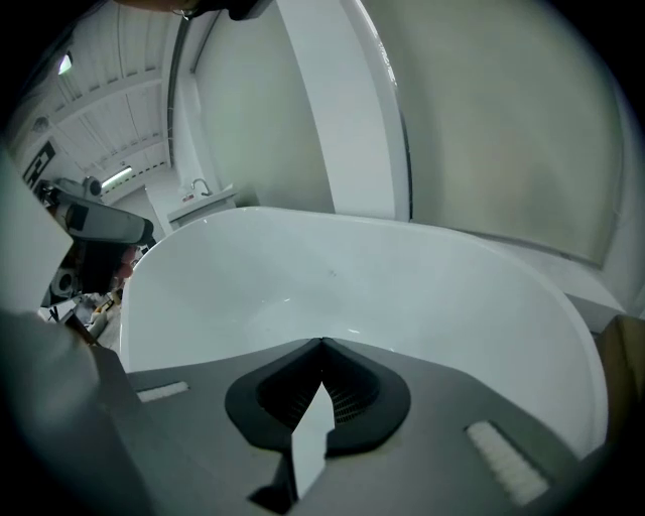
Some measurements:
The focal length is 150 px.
Which of the two, the spot at (399, 272) or the spot at (240, 293), is further from the camera?
Answer: the spot at (240, 293)
Which of the two, the spot at (318, 120) or the spot at (253, 293), is further from the camera?
Answer: the spot at (253, 293)
Which of the two, the spot at (388, 255) or the spot at (341, 199), is further from the camera?
Answer: the spot at (341, 199)
Guess how far the spot at (434, 348) is from the lens.
Answer: approximately 34.8 cm
